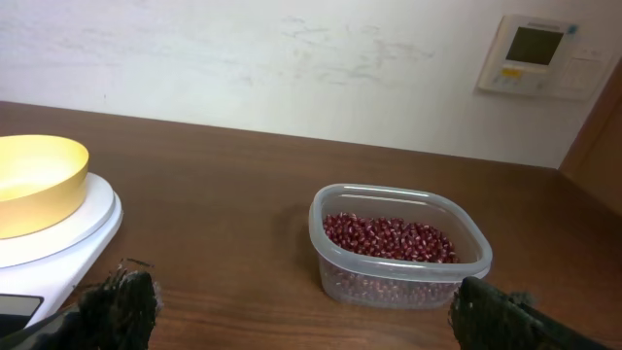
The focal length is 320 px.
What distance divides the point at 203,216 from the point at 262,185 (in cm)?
10.4

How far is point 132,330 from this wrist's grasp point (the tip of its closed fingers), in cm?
4.9

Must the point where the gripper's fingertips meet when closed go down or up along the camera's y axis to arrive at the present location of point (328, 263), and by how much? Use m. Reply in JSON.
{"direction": "down", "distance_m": 0.042}

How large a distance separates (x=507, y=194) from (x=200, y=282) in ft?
1.650

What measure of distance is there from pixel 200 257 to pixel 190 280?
3.1cm

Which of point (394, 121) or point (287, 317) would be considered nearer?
point (287, 317)

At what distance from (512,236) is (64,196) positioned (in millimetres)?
521

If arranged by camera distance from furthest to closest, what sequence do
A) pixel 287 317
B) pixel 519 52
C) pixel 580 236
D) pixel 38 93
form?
1. pixel 38 93
2. pixel 519 52
3. pixel 580 236
4. pixel 287 317

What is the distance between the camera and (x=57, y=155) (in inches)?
12.66

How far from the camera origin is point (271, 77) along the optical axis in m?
0.571

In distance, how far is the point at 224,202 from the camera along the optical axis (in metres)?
0.408

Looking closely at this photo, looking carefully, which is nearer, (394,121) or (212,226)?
(212,226)

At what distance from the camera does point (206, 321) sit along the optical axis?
0.264m

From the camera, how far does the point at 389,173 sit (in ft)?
1.772

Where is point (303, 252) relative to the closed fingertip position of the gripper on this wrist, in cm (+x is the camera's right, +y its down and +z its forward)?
(-0.5, 5.2, 25.5)

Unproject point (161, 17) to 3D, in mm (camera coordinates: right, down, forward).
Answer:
(-244, -260, 521)

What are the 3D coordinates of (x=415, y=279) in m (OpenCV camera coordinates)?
(0.085, 0.083, 0.249)

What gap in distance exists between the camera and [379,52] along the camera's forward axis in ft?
1.806

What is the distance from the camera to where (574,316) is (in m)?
0.322

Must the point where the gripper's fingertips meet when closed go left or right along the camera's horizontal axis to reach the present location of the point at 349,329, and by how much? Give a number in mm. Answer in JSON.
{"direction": "right", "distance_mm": 36}

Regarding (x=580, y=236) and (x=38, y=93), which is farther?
(x=38, y=93)

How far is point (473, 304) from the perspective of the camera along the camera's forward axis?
86 mm

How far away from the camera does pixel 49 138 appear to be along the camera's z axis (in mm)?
320

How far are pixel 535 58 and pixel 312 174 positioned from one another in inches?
17.53

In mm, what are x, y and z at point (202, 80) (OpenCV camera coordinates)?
(-192, -171, 572)

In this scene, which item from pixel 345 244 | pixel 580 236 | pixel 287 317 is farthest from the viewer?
pixel 580 236

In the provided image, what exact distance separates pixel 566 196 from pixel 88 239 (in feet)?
2.336
